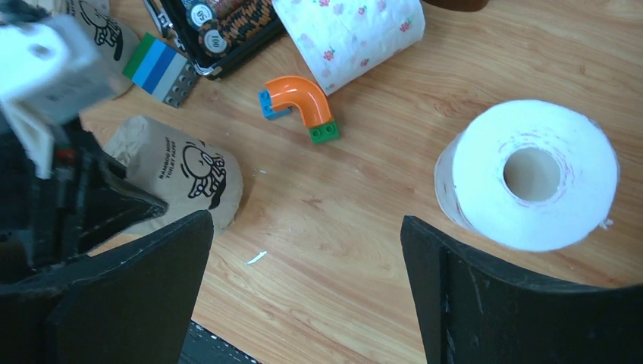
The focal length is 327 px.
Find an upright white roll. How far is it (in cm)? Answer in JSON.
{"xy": [531, 170], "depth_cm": 24.4}
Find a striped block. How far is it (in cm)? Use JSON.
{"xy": [159, 68], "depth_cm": 41.1}
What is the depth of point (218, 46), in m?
0.405
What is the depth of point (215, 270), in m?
0.410
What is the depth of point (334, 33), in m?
0.292
